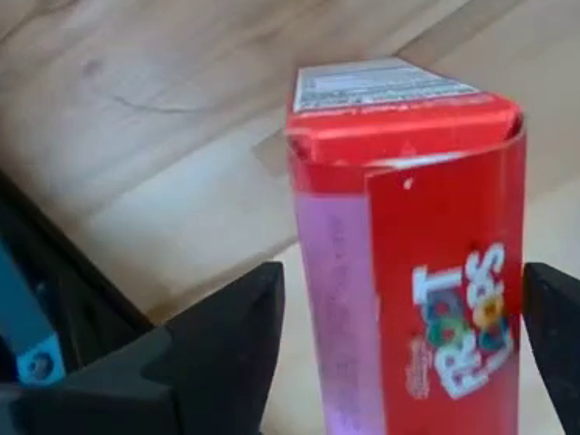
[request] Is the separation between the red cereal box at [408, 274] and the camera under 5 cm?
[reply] no
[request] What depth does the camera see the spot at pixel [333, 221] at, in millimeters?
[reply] Its depth is about 84 mm.
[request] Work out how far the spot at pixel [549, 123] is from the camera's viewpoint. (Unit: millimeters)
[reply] 193 mm, roughly.
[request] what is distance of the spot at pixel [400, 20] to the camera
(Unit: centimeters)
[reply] It's roughly 18.1 cm from the lens.
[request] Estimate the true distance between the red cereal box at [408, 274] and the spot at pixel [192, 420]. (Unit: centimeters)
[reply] Just about 4.1 cm.
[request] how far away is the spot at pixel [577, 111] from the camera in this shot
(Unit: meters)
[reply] The camera is 0.191 m from the spot at pixel [577, 111].
